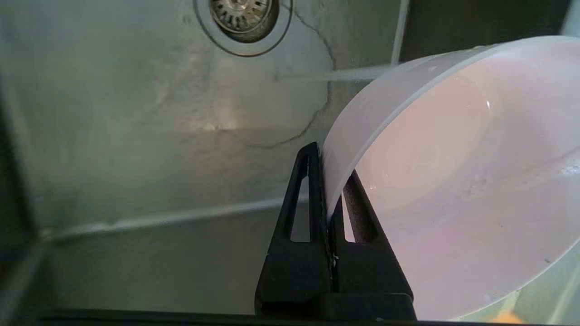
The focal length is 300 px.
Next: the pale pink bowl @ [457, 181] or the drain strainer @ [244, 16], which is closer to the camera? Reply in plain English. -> It looks like the pale pink bowl is nearer.
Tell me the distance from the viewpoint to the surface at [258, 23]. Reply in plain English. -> Depth: 14.2 inches.
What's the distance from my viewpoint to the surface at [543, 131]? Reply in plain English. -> The surface at [543, 131] sits about 6.1 inches away.
